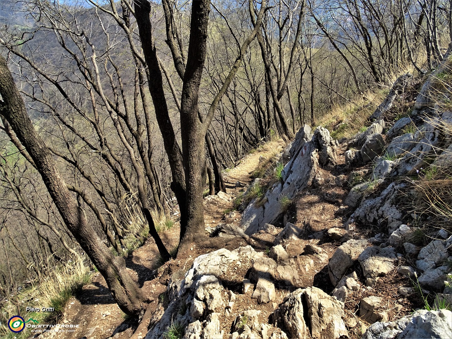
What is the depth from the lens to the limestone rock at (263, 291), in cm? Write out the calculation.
Edges: (260, 277), (260, 303)
Physical size across the line of sight ≈ 26.0 cm
Size in pixels = 303 - 277 = 26 px
Focal length ≈ 270 px
Distance = focal length * physical size / size in pixels = 270 * 26.0 / 26 = 270.0 cm
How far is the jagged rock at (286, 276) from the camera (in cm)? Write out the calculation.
Edges: (278, 275), (298, 275)
Physical size across the line of sight ≈ 21.3 cm
Size in pixels = 298 - 278 = 20 px
Distance = focal length * physical size / size in pixels = 270 * 21.3 / 20 = 287.6 cm
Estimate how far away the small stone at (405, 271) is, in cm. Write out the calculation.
Edges: (396, 269), (415, 274)
Physical size across the line of sight ≈ 16.3 cm
Size in pixels = sqrt((415 - 396)^2 + (274 - 269)^2) = 20 px
Distance = focal length * physical size / size in pixels = 270 * 16.3 / 20 = 220.1 cm
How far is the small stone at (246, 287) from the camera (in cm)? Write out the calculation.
Edges: (246, 278), (244, 293)
Physical size across the line of sight ≈ 15.7 cm
Size in pixels = sqrt((246 - 244)^2 + (293 - 278)^2) = 15 px
Distance = focal length * physical size / size in pixels = 270 * 15.7 / 15 = 282.6 cm
